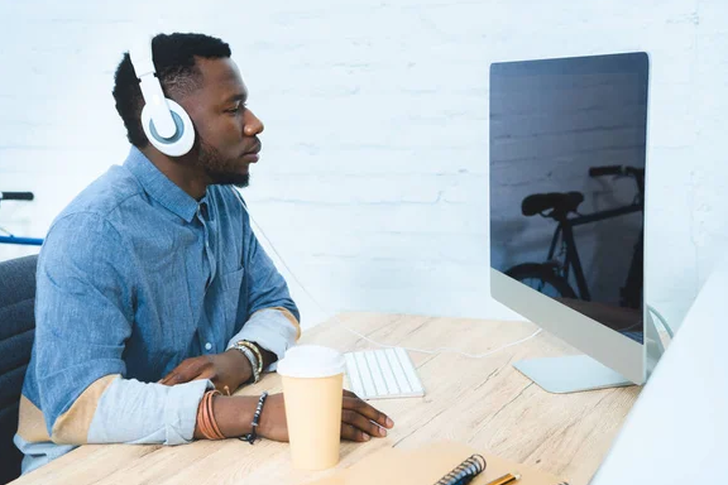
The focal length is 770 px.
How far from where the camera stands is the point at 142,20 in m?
2.13

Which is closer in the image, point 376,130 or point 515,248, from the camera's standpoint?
point 515,248

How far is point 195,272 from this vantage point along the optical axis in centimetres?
137

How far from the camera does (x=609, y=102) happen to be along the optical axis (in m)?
1.04

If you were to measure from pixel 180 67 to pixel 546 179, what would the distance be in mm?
666

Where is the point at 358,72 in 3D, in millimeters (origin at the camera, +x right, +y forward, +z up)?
(-14, 1849, 408)

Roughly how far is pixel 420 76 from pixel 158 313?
0.85 meters

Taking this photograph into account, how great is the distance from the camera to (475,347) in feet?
4.88

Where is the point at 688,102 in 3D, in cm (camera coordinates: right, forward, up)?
(63, 150, 27)

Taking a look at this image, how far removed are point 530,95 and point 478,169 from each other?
50cm

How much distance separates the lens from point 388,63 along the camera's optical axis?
5.94ft

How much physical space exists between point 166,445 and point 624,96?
778mm

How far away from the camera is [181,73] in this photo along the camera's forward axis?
1.36 meters

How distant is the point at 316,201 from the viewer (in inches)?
77.0

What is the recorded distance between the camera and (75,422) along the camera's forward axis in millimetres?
1080

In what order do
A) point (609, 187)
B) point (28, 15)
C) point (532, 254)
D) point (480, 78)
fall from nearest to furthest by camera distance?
point (609, 187)
point (532, 254)
point (480, 78)
point (28, 15)

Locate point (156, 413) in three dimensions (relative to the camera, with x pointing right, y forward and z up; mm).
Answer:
(-286, 1058, -236)

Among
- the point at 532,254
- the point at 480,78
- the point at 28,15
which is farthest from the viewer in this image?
the point at 28,15

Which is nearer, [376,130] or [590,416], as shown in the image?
[590,416]

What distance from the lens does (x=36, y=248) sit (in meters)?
2.52

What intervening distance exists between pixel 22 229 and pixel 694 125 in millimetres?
1962

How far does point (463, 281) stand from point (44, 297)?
38.7 inches

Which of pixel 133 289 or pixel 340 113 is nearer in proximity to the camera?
pixel 133 289
